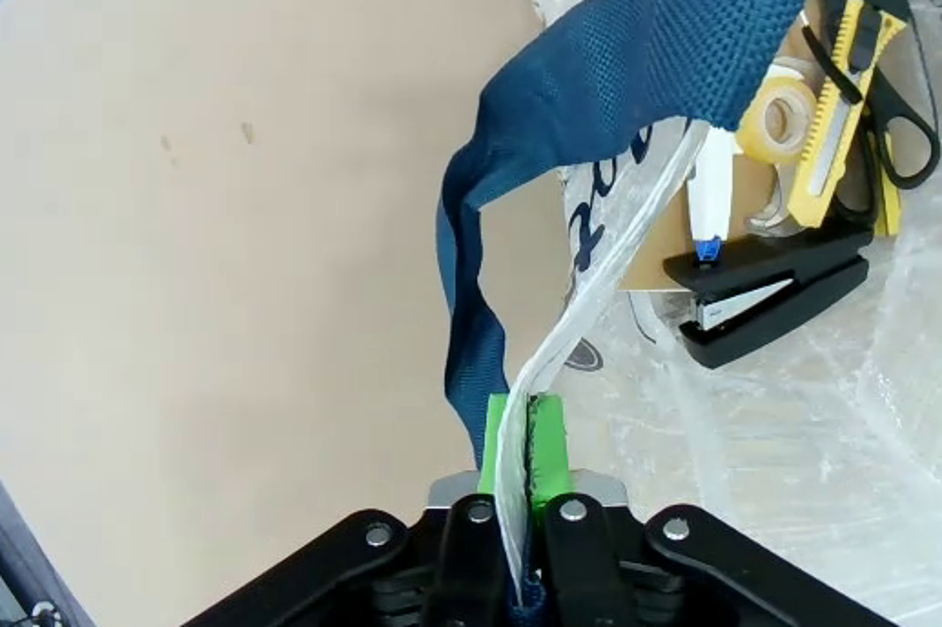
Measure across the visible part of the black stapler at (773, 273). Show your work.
Real size ≈ 5.0 cm
Edges: (763, 237), (790, 329)
Size in pixels = sqrt((790 - 763)^2 + (329 - 237)^2) = 96 px
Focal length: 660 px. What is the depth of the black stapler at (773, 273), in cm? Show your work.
Distance = focal length * real size / size in pixels = 660 * 5.0 / 96 = 34.4 cm
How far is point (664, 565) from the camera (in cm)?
10.2
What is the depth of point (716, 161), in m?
0.306
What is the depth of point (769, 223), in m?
0.334
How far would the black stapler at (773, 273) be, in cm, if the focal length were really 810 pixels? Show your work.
Distance = focal length * real size / size in pixels = 810 * 5.0 / 96 = 42.2 cm
